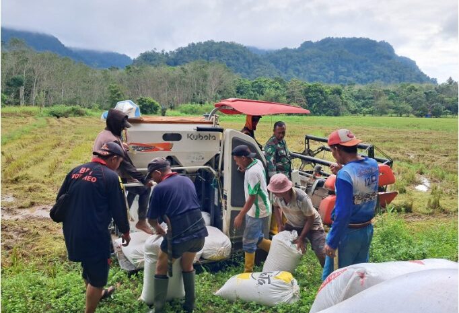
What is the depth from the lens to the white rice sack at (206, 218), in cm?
514.5
